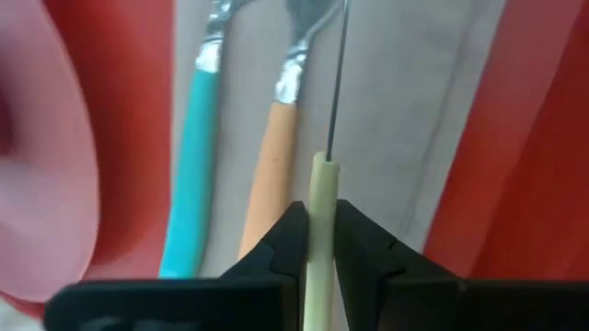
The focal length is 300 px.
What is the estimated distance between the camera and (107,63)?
0.528 feet

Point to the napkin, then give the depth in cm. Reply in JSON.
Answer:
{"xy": [404, 109], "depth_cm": 10.4}

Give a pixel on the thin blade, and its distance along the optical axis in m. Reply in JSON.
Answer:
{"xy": [340, 74], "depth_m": 0.111}

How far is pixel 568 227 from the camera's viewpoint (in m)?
0.094

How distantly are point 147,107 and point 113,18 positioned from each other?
0.048 meters

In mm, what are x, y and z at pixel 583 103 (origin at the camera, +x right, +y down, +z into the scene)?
(84, -18, 86)

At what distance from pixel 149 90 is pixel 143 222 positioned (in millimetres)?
80

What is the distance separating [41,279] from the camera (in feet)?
0.718

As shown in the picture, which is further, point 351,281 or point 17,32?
point 17,32

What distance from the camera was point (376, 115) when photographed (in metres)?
0.108

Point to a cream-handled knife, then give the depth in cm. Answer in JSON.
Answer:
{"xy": [321, 175], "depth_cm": 9.9}

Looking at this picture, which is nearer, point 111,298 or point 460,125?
point 111,298

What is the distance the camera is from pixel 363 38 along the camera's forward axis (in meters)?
0.105

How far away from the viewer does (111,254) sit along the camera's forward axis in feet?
0.653

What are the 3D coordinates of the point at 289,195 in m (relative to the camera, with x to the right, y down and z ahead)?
(-0.002, 0.013, 0.128)

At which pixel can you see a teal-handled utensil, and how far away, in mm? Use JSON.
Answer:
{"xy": [189, 165], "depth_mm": 140}

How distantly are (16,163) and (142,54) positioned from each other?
0.482 ft

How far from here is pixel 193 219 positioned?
146 millimetres

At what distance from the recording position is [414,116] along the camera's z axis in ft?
0.337

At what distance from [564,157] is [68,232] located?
26.4 centimetres
